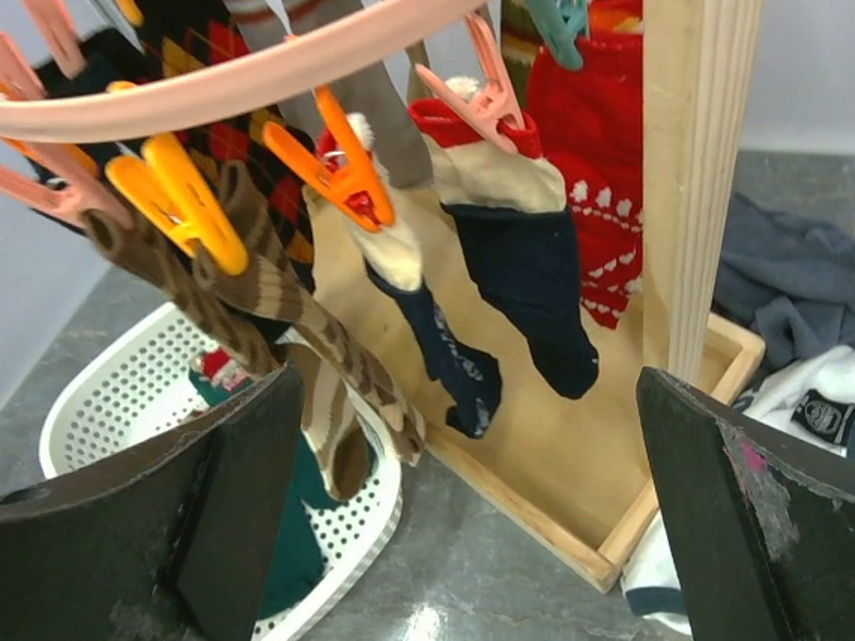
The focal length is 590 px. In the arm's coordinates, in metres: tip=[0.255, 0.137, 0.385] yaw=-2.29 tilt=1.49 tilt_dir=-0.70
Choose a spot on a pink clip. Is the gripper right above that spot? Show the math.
Pink clip: at (496, 104)
Where the gripper would land: (588, 608)
Error right in the picture: about 0.007 m (measured in the arm's xy plane; from this camera angle, the point appears left of the landing spot)
Error up in the picture: about 0.130 m
Picture right, in the arm's axes = (cos(yaw), sin(yaw)) = (cos(-2.29), sin(-2.29)) = (-0.659, -0.752)
Picture up, in the arm's axes = (-sin(yaw), cos(yaw)) = (0.752, -0.659)
Move = error right * picture right + error up * picture up = 0.007 * (-0.659, -0.752) + 0.130 * (0.752, -0.659) = (0.093, -0.091) m
Target = tip + move = (0.255, 0.137) + (0.093, -0.091) = (0.348, 0.046) m
Distance to move = sqrt(0.093^2 + (-0.091)^2) = 0.130 m
Lined up (within 0.02 m)? 0.130 >= 0.02, so no
